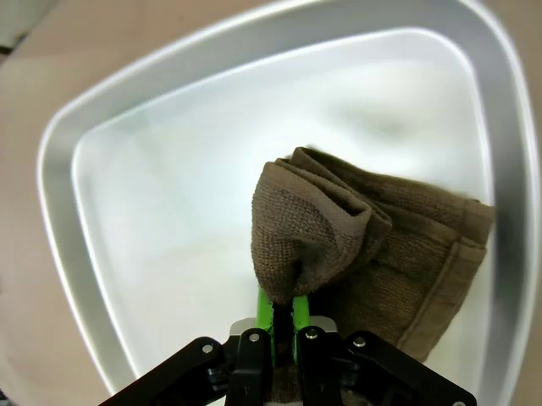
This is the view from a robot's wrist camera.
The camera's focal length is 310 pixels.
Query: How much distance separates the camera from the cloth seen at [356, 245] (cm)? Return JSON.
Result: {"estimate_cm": 11.5}
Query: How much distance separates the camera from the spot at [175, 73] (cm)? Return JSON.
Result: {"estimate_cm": 15.0}
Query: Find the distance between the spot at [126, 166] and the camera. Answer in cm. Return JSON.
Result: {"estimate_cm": 18.4}
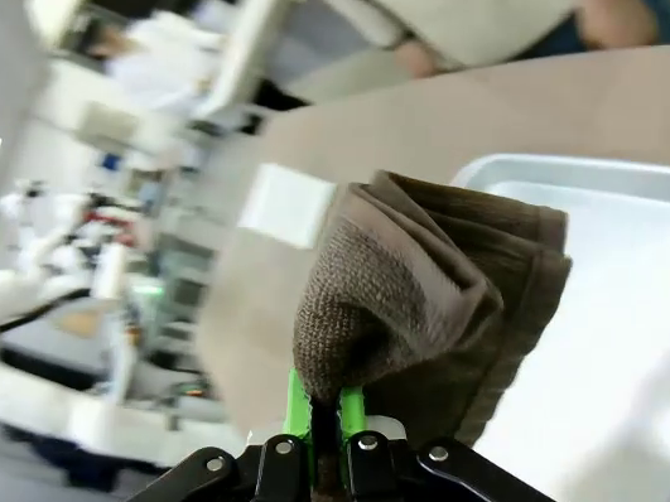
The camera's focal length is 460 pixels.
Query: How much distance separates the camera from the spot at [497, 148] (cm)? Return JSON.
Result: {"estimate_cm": 43.1}
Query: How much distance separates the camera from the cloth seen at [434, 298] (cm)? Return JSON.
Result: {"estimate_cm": 11.3}
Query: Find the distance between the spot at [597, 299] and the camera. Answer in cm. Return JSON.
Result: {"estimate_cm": 29.8}
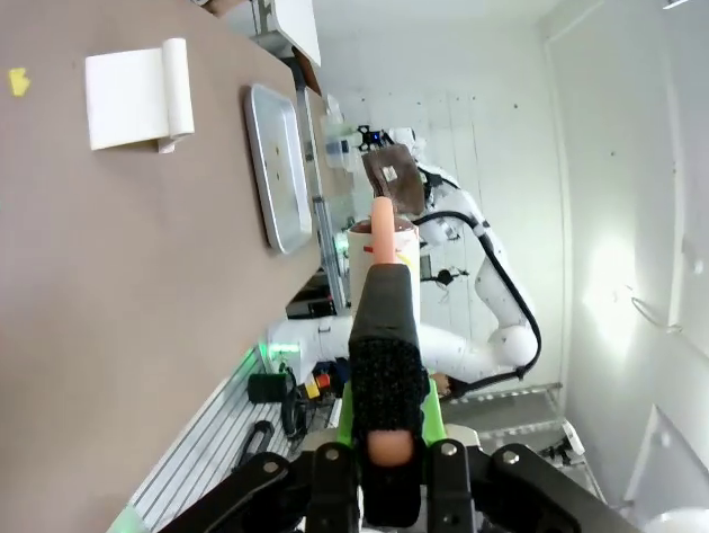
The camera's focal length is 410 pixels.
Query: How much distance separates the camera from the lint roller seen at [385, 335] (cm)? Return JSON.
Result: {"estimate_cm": 10.4}
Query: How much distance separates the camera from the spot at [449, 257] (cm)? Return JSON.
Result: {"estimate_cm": 382.2}
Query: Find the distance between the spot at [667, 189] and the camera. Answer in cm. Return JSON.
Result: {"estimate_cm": 181.9}
